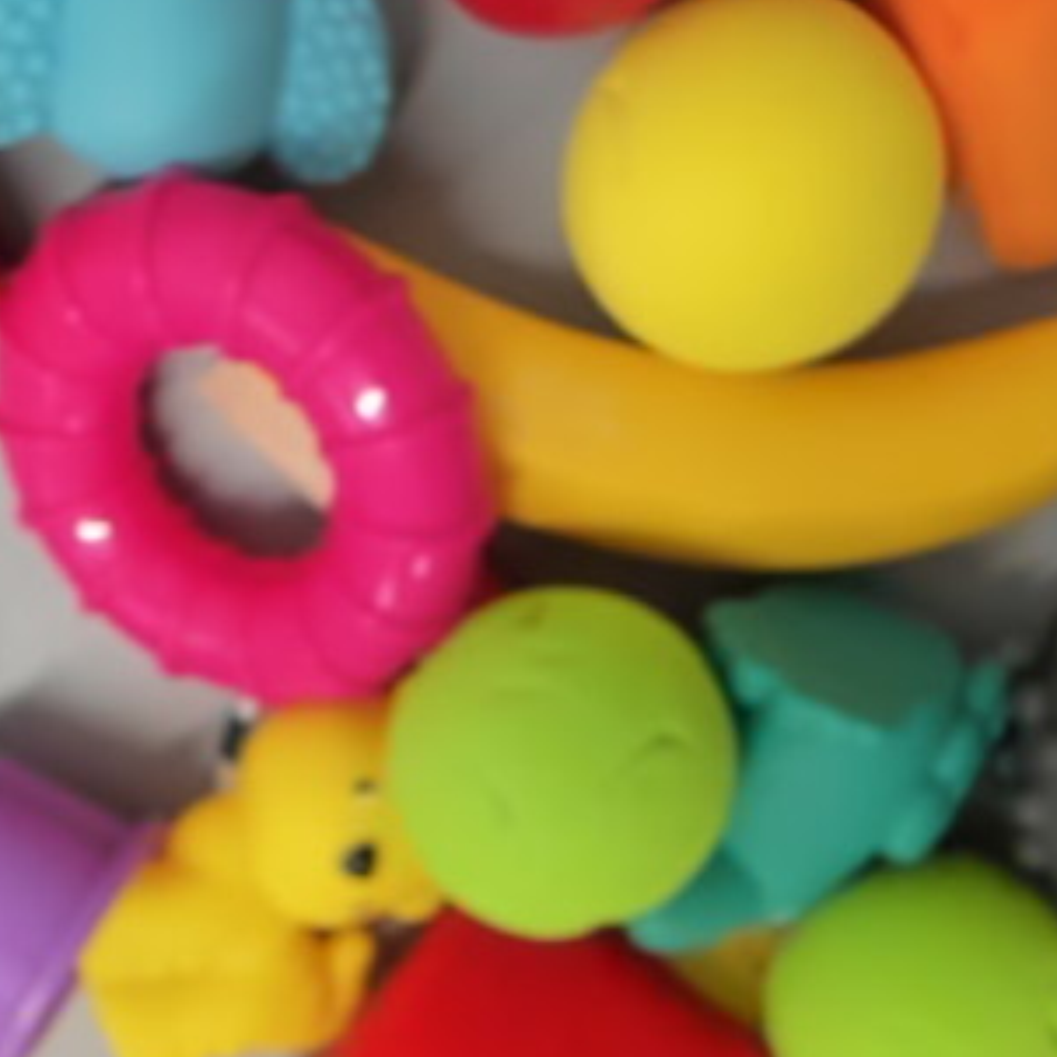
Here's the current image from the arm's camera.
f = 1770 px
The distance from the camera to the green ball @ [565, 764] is 284 millimetres.
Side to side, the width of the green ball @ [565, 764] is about 56 millimetres.
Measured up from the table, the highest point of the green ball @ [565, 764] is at 75 millimetres.
